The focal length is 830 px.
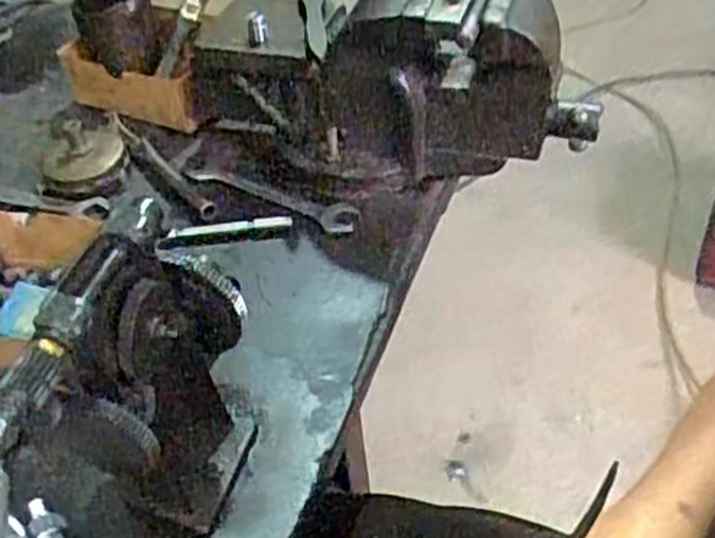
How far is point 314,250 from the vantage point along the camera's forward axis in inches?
26.15

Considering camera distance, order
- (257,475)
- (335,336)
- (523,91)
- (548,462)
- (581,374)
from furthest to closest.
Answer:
(581,374) → (548,462) → (523,91) → (335,336) → (257,475)

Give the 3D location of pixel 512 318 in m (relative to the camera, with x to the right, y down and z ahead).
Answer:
(0.259, 0.084, 1.416)

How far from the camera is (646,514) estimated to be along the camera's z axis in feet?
1.15

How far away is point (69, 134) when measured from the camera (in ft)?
2.41

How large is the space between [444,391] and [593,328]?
0.29m

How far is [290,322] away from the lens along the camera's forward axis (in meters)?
0.61

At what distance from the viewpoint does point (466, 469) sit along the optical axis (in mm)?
1190

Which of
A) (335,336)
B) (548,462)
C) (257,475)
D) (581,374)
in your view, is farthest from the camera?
(581,374)

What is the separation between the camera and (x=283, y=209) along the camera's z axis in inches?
27.51

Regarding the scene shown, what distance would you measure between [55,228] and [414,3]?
12.96 inches

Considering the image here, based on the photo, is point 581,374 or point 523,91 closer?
point 523,91

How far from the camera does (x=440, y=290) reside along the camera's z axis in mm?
1424

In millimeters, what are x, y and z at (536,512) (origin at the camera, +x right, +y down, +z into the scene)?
(247, 338, 1154)

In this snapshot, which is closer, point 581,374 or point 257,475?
point 257,475

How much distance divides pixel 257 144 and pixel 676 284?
96.3 centimetres

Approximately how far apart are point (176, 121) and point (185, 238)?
172mm

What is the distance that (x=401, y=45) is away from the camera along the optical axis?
64.2 cm

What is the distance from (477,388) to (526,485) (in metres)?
0.18

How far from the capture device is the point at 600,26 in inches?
83.65

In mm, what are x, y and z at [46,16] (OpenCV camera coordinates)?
(-364, -295, 963)

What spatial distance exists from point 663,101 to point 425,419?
92.0 centimetres

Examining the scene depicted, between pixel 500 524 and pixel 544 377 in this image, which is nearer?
pixel 500 524
